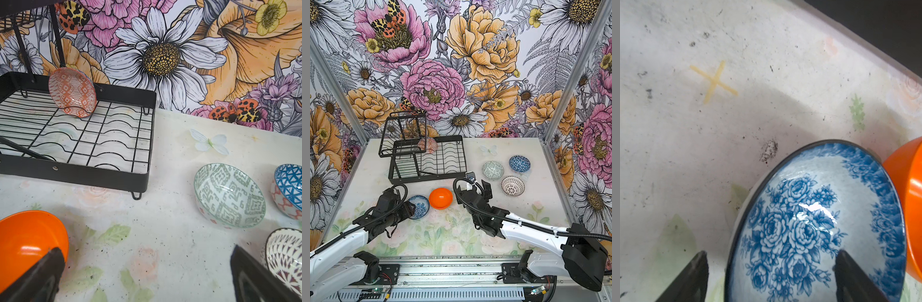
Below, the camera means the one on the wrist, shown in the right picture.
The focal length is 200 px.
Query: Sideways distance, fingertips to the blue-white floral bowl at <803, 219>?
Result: Right: 2.1 centimetres
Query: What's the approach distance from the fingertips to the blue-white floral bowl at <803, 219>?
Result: Roughly 4.6 centimetres
